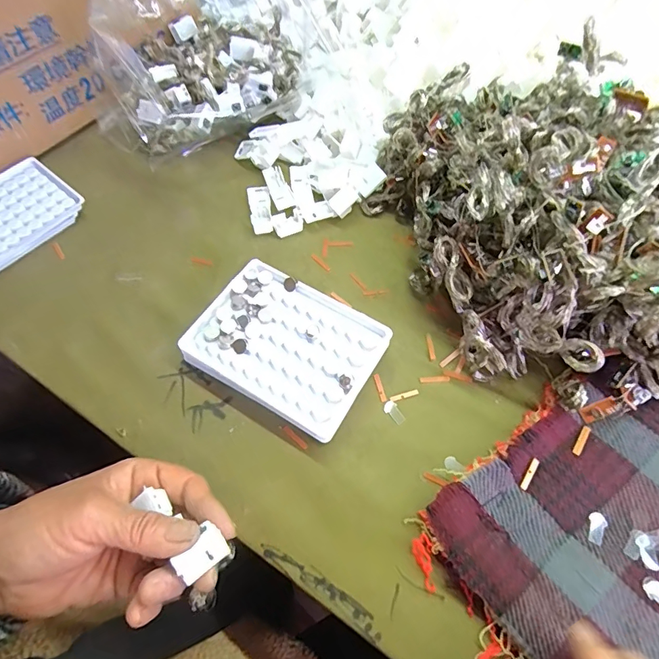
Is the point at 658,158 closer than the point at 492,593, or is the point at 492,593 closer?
the point at 492,593

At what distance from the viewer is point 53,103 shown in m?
0.440

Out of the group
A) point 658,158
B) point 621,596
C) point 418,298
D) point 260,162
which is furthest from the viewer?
point 260,162

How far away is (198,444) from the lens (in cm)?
31.4

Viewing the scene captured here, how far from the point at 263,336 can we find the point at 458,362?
0.483 ft

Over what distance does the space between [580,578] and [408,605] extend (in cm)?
9.8

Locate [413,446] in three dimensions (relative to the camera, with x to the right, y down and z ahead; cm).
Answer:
(5.8, 8.1, 31.1)

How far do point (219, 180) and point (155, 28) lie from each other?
0.184 meters

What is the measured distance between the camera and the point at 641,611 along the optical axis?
0.805 ft

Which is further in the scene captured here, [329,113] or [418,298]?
[329,113]

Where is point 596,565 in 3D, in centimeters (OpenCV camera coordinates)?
(15.3, 13.5, 25.8)

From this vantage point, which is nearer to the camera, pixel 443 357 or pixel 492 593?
pixel 492 593

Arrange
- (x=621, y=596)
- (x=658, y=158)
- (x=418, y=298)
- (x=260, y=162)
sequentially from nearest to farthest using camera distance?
(x=621, y=596), (x=658, y=158), (x=418, y=298), (x=260, y=162)

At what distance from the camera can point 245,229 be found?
1.326 feet

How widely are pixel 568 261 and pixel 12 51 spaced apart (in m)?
0.486

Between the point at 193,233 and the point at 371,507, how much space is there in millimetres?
271

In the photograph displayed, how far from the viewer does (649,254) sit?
269 millimetres

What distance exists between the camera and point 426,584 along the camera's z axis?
266 mm

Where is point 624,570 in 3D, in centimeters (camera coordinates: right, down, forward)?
(16.8, 13.7, 25.6)

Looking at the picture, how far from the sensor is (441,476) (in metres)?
0.294

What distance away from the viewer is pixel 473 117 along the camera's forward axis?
15.24 inches

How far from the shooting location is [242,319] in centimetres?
33.8

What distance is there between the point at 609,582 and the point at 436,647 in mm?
104
